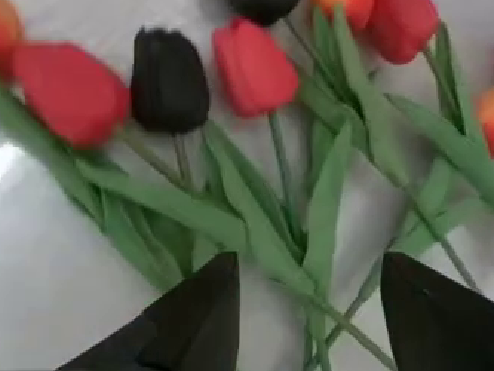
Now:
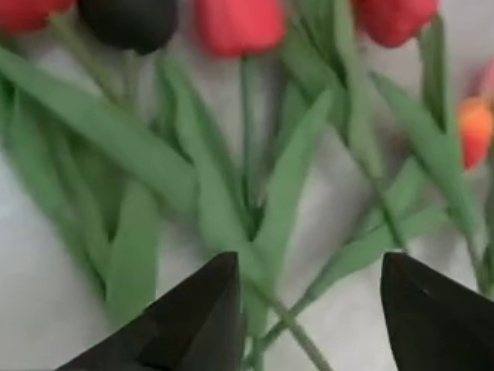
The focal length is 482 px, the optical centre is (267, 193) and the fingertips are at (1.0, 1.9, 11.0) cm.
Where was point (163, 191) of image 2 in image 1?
[221, 239]
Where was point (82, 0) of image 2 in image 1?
[135, 105]
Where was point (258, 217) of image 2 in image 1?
[304, 242]
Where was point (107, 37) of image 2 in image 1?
[159, 128]
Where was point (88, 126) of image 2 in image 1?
[155, 204]
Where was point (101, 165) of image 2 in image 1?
[173, 225]
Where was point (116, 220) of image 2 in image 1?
[190, 266]
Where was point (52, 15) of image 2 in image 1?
[115, 126]
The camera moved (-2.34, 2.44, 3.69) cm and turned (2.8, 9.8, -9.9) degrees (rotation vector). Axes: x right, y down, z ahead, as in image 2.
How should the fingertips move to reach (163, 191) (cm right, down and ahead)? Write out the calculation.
Match in image 1: (221, 239)
Lens distortion: small
Corrected for the turn = (221, 239) rotated by (-2.8, -9.8, 9.9) degrees = (126, 249)
Disparity in y = 249 - 191 = 58 px
Pixels from centre = 249 - 193 = 56 px
Depth = (focal length · move down - pixels from centre · move ahead) / disparity = (482 · 2.44 - 56 · 3.69) / 58 = (1176.08 - 206.64) / 58 = 969.44 / 58 = 16.7 cm
Right of the camera = (x - centre x) · depth / focal length = (163 - 267) · 16.7 / 482 = -3.6 cm
Down from the camera = (y - centre y) · depth / focal length = (191 - 193) · 16.7 / 482 = -0.1 cm
Offset = (right, down, depth) - fingertips = (-3.6, -0.1, 16.7) - (1.0, 1.9, 11.0) = (-4.6, -2.0, 5.7) cm
Between the fingers? no
